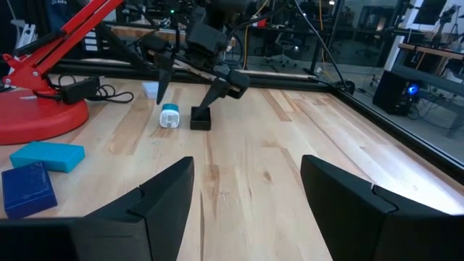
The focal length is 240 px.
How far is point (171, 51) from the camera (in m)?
0.388
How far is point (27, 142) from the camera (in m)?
0.307
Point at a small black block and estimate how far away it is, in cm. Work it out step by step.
Pixel: (200, 122)
Edge pixels: (191, 118), (210, 118)
Size in the image = 210 - 191 = 19 px
Actual size: about 3.2 cm
Distance = focal length * actual size / size in the image = 240 * 3.2 / 19 = 40.4 cm
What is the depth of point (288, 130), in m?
0.421
